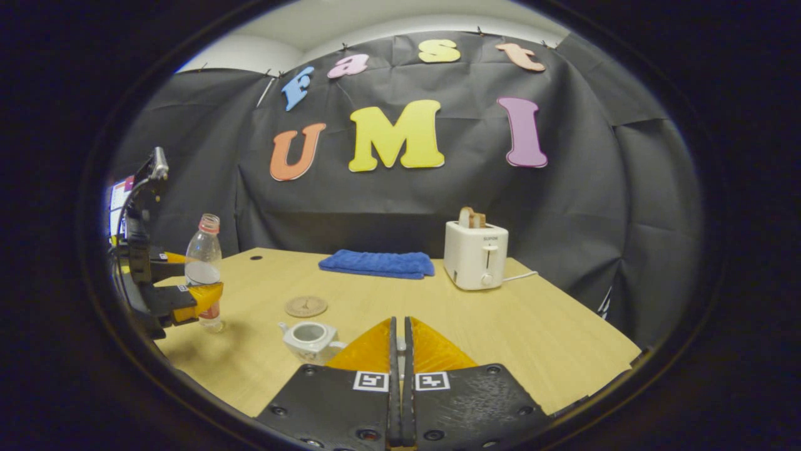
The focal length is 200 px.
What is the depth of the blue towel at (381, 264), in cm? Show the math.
Physical span ≈ 36.7 cm
Endpoints: (319, 262), (433, 266)
Apparent span = √((433 - 319)² + (266 - 262)²) = 114 px
Distance = focal length × physical span / apparent span = 200 × 36.7 / 114 = 64.4 cm
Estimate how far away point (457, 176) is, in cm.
62.8
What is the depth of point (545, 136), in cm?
48.6
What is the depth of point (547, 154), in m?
0.504
